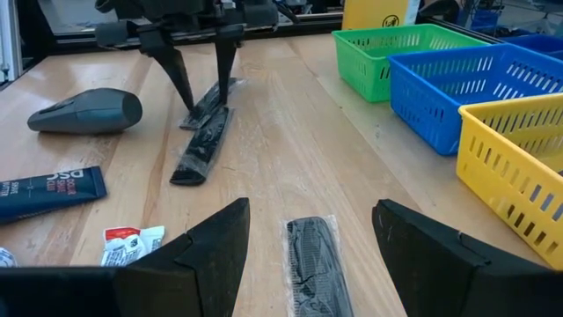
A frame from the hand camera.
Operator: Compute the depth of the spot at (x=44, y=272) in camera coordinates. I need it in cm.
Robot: 3.6cm
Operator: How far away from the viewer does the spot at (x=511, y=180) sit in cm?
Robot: 17.6cm
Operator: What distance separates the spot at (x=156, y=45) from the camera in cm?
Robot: 28.7cm
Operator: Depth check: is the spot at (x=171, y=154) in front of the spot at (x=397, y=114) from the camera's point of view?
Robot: yes
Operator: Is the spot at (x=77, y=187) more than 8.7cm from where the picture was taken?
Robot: yes
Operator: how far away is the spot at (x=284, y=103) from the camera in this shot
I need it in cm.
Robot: 33.8cm
